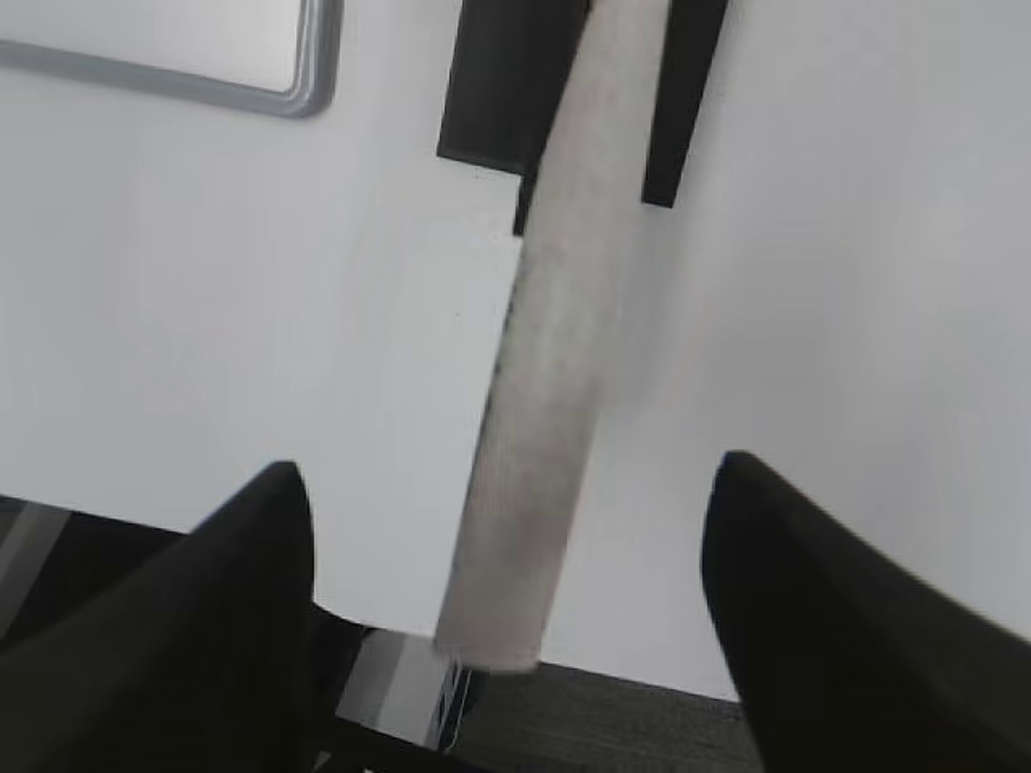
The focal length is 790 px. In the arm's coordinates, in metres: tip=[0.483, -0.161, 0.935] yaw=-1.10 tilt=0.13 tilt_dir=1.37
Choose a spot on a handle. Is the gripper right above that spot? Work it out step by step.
Handle: at (556, 322)
Where the gripper would land: (515, 489)
Offset right in the picture ~ 0.006 m
Offset up in the picture ~ 0.027 m
Picture right, in the arm's axes = (cos(yaw), sin(yaw)) = (cos(-1.10), sin(-1.10)) = (0.454, -0.891)
Picture up, in the arm's axes = (-sin(yaw), cos(yaw)) = (0.891, 0.454)
Move = offset right * picture right + offset up * picture up = 0.006 * (0.454, -0.891) + 0.027 * (0.891, 0.454) = (0.027, 0.007) m
New position = tip + move = (0.483, -0.161) + (0.027, 0.007) = (0.510, -0.154) m
Length of the move = sqrt(0.027**2 + 0.007**2) = 0.028 m
Lined up (within 0.02 m)? 0.028 >= 0.02, so no
